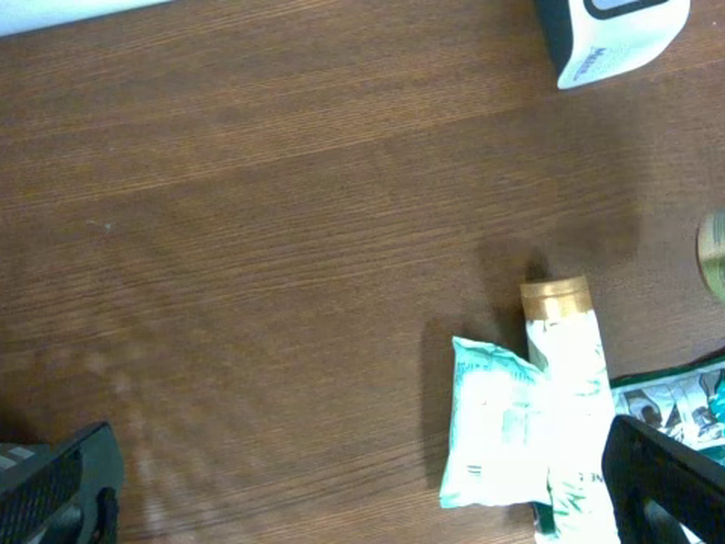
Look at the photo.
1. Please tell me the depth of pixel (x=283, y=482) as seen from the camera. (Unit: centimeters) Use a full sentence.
From where the picture was taken, pixel (x=283, y=482) is about 38.4 centimeters away.
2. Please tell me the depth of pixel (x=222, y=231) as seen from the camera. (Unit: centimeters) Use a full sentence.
From where the picture was taken, pixel (x=222, y=231) is about 39.6 centimeters away.
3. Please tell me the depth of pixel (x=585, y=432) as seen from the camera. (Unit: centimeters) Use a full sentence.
From where the picture was taken, pixel (x=585, y=432) is about 35.6 centimeters away.
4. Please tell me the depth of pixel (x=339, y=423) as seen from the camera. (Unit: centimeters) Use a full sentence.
From where the picture was taken, pixel (x=339, y=423) is about 38.8 centimeters away.
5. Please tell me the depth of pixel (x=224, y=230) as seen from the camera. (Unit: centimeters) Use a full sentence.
From where the picture was taken, pixel (x=224, y=230) is about 39.6 centimeters away.
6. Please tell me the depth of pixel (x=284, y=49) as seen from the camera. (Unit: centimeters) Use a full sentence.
From where the picture was taken, pixel (x=284, y=49) is about 40.5 centimeters away.
